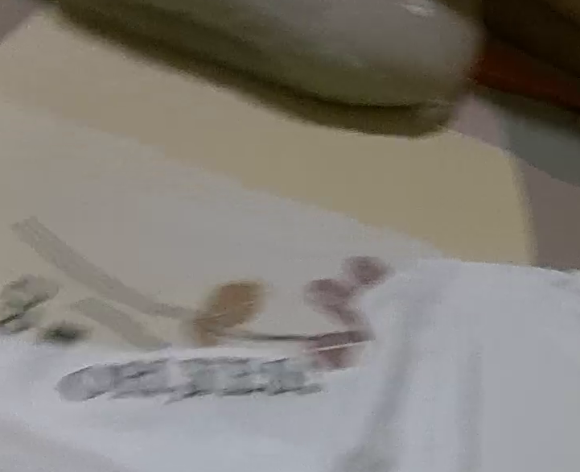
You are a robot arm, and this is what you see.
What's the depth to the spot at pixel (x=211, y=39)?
345 mm

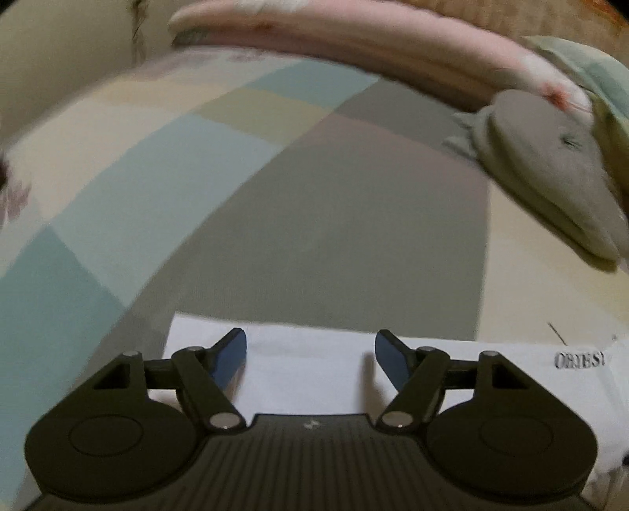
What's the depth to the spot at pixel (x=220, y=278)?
197 mm

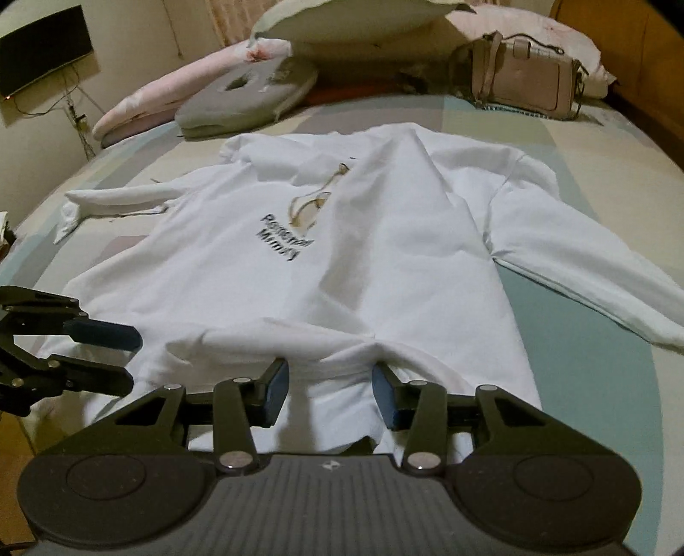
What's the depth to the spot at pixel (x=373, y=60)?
583 mm

